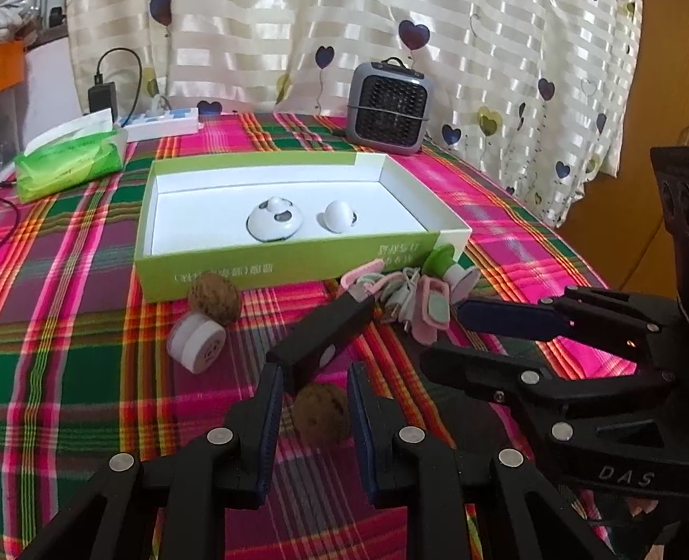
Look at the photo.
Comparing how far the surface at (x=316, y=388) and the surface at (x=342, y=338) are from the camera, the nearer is the surface at (x=316, y=388).
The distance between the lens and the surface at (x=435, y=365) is 13.0 cm.
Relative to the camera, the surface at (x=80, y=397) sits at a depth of 11.8 cm.
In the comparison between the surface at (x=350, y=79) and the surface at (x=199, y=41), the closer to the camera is the surface at (x=199, y=41).
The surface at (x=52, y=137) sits 22.8 cm from the camera.
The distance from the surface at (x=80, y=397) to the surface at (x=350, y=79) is 62.5 cm.
